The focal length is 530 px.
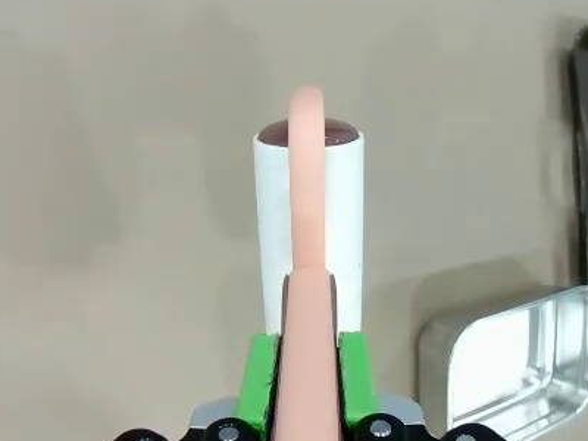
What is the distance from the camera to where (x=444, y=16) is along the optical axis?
15.95 inches

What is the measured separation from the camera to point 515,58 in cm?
43.9

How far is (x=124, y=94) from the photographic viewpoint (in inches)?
12.43

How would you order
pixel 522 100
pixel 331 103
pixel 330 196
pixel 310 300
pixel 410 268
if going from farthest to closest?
1. pixel 522 100
2. pixel 410 268
3. pixel 331 103
4. pixel 330 196
5. pixel 310 300

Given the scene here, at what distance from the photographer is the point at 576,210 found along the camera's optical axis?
48.6 cm

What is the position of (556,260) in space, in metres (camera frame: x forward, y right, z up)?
(0.478, 0.256, -0.039)

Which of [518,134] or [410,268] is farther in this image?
[518,134]

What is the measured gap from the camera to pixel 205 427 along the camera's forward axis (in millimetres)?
112

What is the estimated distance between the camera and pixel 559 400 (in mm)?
453

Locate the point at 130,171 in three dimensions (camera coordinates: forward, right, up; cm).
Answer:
(32.1, -10.2, 3.1)

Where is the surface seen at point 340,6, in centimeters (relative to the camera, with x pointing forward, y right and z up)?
(36.8, 3.3, 15.6)

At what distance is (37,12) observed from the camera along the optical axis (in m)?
0.289

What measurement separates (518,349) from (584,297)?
8.0 cm

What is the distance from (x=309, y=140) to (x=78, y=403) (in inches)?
10.14

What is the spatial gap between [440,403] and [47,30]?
37.6 centimetres

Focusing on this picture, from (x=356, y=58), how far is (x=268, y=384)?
301 mm

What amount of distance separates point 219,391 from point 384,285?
146 mm

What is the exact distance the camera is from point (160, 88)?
1.065 ft

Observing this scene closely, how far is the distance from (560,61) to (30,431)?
1.811ft

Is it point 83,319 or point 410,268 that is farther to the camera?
point 410,268

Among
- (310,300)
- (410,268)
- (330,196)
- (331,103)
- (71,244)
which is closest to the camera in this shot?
(310,300)

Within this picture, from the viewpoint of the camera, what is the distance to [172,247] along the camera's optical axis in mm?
335

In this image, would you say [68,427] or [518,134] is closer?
[68,427]
